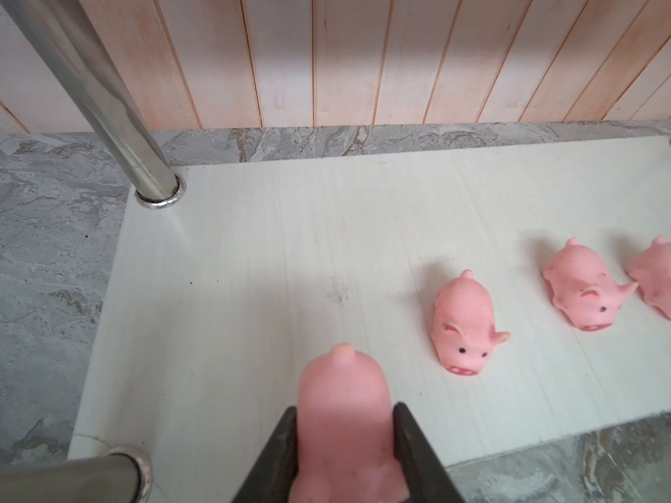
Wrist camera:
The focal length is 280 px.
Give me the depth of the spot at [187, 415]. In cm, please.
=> ~13.5 centimeters
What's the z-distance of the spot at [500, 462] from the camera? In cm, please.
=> ~18.3 centimeters
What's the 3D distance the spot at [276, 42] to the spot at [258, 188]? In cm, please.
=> ~17.1 centimeters
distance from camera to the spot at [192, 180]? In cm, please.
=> ~20.4 centimeters
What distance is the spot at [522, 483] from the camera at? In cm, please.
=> ~17.8 centimeters
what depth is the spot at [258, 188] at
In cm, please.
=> ~20.2 centimeters
